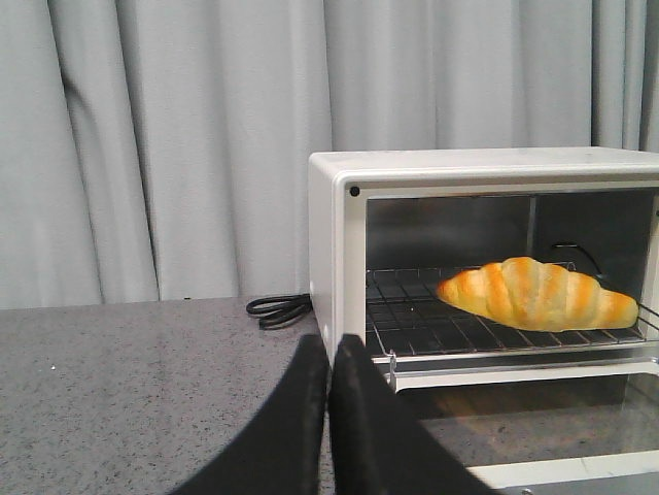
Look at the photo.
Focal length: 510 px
The forward offset of the oven near (336, 236) from the gripper's fingertips along the tool axis is 27.2 centimetres.
With respect to the gripper tips, the lateral displacement of the oven near (336, 236) is 0.9 centimetres to the right.
